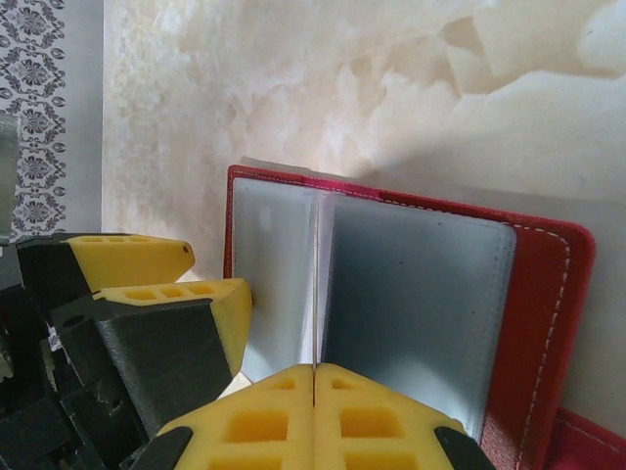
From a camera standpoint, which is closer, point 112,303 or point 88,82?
point 112,303

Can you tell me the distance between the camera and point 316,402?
0.072 metres

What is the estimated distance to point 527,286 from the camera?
85 millimetres

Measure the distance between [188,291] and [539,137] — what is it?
124 millimetres

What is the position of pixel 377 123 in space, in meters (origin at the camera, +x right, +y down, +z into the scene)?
(0.021, -0.038, 0.125)

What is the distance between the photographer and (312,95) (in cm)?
15.1

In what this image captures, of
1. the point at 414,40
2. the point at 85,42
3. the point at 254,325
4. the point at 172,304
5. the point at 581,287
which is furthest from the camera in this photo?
the point at 85,42

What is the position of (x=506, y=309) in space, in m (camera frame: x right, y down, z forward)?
(0.045, 0.016, 0.089)

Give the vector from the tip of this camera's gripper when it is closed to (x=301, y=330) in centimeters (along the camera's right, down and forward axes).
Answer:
(-0.5, -0.1, 5.4)

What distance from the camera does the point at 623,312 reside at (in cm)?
7.6

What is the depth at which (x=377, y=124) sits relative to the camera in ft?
0.411

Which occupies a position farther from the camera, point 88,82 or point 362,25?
point 88,82

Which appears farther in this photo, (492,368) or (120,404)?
(120,404)

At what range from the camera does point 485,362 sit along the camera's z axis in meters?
0.092

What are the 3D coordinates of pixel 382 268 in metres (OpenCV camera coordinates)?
(0.021, 0.009, 0.115)

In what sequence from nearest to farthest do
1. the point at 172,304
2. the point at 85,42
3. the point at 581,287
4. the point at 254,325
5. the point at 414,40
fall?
the point at 581,287, the point at 414,40, the point at 172,304, the point at 254,325, the point at 85,42

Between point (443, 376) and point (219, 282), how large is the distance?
0.098 m

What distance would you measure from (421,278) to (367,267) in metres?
0.020

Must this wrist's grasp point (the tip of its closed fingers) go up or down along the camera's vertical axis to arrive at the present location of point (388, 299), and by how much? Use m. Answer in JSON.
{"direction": "up", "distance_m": 0.018}

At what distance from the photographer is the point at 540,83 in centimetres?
8.6

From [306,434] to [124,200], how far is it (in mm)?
397

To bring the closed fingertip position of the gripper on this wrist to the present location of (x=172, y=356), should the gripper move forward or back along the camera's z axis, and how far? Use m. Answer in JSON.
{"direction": "forward", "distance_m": 0.039}

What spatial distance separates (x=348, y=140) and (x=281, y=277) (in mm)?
60

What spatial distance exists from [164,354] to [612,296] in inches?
4.96

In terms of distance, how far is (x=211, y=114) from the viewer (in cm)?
22.5

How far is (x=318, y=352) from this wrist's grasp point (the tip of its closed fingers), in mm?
47

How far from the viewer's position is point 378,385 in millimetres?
78
